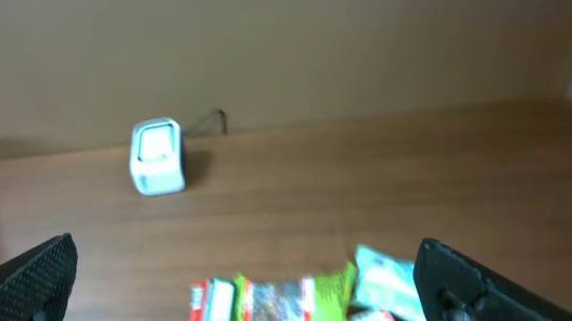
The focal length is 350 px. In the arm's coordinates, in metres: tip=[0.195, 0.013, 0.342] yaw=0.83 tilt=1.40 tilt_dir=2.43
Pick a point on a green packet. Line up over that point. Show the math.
Green packet: pixel (309, 298)
Where the gripper would land: below the picture
Gap right in the picture ≈ 0.023 m
Gap up in the picture ≈ 0.160 m
Picture right, in the arm's axes = (cos(yaw), sin(yaw)) = (cos(0.83), sin(0.83)) = (0.675, 0.738)
Picture up, in the arm's axes = (-sin(yaw), cos(yaw)) = (-0.738, 0.675)
Move = gap right × picture right + gap up × picture up = 0.023 × (0.675, 0.738) + 0.160 × (-0.738, 0.675) = (-0.103, 0.125) m
New position = tip + move = (0.195, 0.013) + (-0.103, 0.125) = (0.092, 0.138) m
Distance to move = √((-0.103)² + 0.125²) = 0.162 m
Already lined up (within 0.02 m)? 0.162 ≥ 0.02, so no
